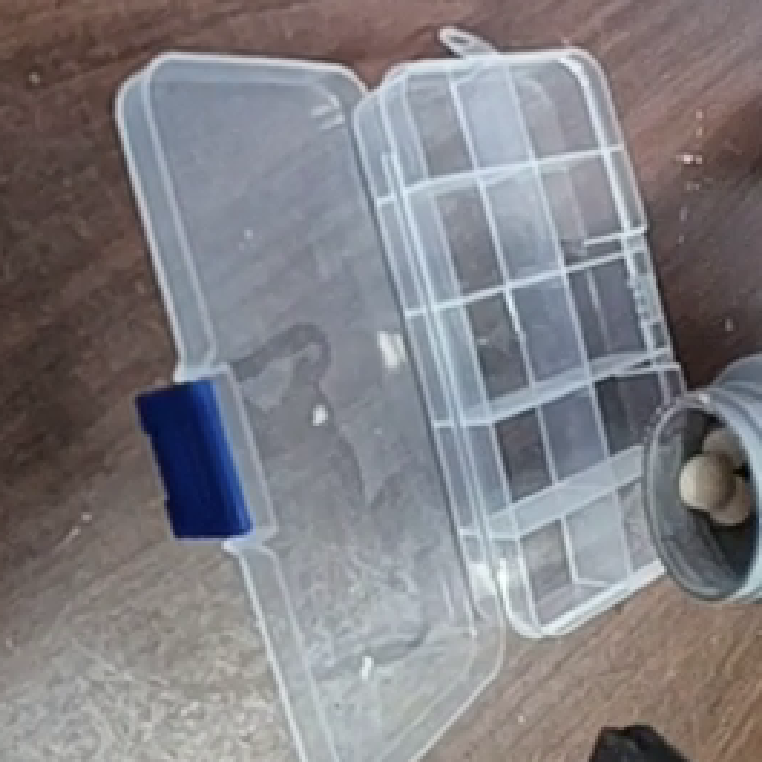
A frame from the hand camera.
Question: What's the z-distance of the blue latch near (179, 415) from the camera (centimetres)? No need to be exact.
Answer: 15 cm

